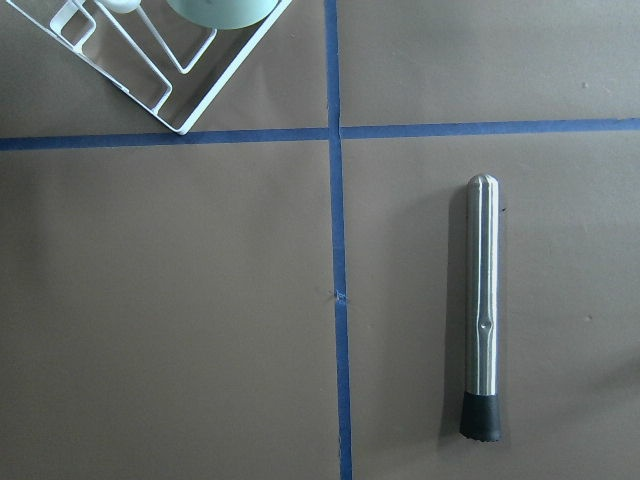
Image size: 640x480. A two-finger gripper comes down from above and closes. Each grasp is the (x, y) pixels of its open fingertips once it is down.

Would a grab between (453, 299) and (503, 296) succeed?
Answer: Yes

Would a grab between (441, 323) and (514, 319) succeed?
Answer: Yes

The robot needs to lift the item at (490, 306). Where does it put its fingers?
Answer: [[451, 303], [504, 305]]

